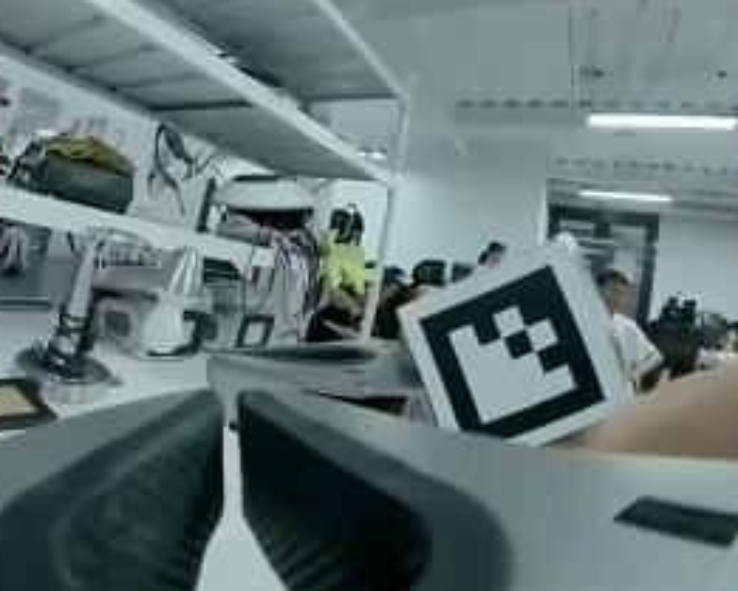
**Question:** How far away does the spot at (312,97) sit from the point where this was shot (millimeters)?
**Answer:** It's about 2000 millimeters away.

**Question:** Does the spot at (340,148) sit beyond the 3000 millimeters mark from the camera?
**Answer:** Nope.

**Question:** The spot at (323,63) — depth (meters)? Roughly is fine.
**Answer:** 1.59 meters or so.

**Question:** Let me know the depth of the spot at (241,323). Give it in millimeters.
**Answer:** The depth is 1406 millimeters.

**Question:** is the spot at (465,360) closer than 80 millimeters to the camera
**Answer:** Nope.

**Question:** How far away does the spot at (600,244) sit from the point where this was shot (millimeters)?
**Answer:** 5728 millimeters.

